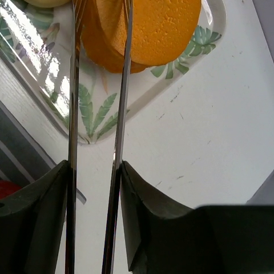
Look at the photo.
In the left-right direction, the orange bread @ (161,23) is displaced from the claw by 6 centimetres right.
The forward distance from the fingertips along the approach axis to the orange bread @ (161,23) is 14 centimetres.
